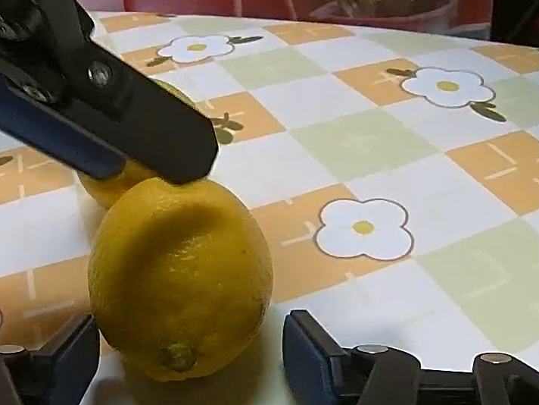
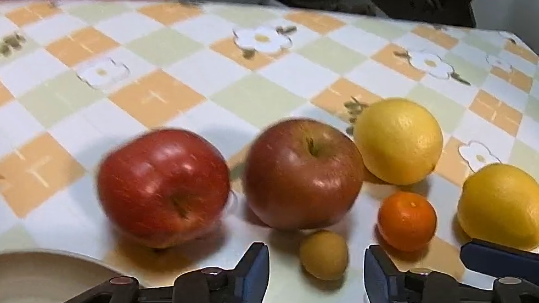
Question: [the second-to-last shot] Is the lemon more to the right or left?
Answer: left

